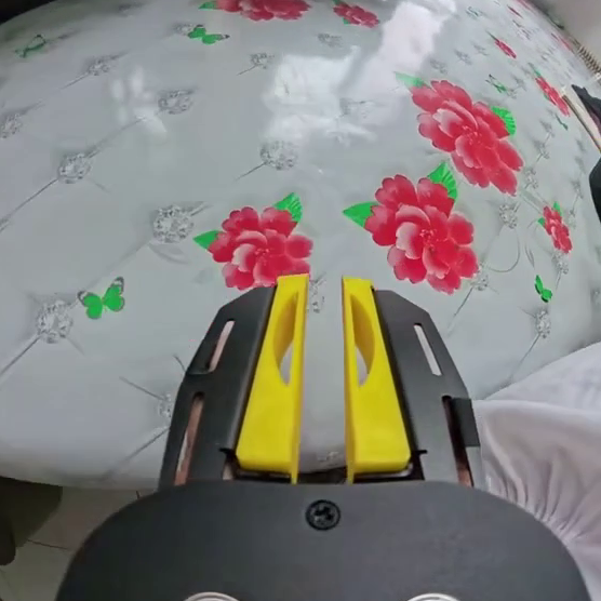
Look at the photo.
From this vantage point, how far off is the surface at (216, 291)? Roughly is fine. Reply in plain English.
The depth is 21 cm.
I want to know how far the surface at (449, 159) is from the camera. Roughly is fine. Reply in plain English.
Roughly 30 cm from the viewpoint.
Has the surface at (541, 198) got more than 10 cm of space between it and the camera? Write 1 for yes and 0 for no.
1
Using depth, how far is the surface at (216, 291) from the surface at (368, 152)? Roughly is fine. Reply in plain English.
Approximately 20 cm.
What's the z-distance of the surface at (338, 68) from the camera? Roughly is fine. Reply in plain English.
Depth: 29 cm.
Is the surface at (147, 411) out past 8 cm from the camera? Write 1 for yes and 0 for no.
1
How much is the distance from the surface at (338, 68) to the surface at (449, 159)? Roughly is fine. Reply in plain English.
Around 17 cm, point to point.
